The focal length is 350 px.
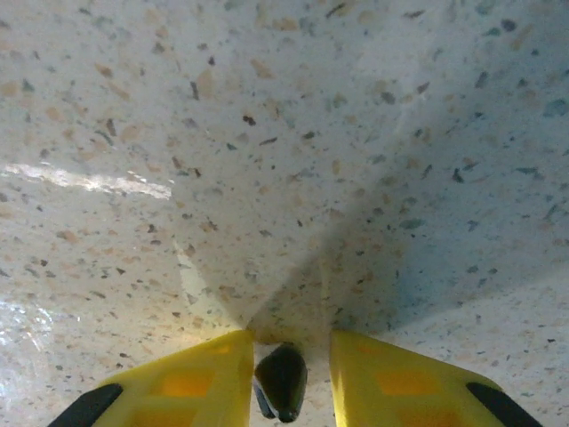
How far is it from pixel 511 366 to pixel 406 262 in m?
0.055

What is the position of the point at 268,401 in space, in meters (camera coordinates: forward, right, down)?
(0.087, -0.004, 0.046)

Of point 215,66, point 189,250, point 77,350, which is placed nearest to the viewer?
point 215,66

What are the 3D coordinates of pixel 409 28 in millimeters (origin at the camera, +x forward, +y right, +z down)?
(52, 19, -28)

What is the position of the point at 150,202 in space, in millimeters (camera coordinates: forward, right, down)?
(69, -27, -3)

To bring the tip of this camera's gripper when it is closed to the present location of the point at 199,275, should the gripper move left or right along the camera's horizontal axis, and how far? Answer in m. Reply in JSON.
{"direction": "left", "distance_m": 0.021}

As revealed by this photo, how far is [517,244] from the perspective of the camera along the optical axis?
0.244ft

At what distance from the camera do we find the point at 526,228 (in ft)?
0.236

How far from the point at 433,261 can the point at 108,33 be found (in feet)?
0.246

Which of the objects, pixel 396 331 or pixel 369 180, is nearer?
pixel 369 180

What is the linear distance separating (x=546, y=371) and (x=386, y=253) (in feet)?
0.230

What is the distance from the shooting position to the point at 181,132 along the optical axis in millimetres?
61

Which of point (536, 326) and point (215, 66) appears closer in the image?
point (215, 66)

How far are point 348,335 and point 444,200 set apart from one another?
3.9 centimetres

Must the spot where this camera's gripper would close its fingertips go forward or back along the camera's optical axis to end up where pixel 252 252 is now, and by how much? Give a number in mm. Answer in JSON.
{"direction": "back", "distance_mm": 17}

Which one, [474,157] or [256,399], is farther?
[256,399]

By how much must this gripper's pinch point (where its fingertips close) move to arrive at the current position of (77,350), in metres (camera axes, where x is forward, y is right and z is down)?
(0.003, -0.059, 0.002)

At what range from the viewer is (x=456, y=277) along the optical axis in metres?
0.080

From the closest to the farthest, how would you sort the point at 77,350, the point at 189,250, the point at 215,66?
the point at 215,66
the point at 189,250
the point at 77,350

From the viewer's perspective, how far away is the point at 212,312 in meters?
0.087

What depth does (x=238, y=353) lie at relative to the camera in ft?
0.246

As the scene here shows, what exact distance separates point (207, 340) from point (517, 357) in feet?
0.284

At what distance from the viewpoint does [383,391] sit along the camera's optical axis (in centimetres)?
6.1

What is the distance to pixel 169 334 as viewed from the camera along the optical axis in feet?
0.300

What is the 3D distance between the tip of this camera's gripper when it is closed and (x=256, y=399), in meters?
0.029

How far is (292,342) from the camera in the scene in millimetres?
93
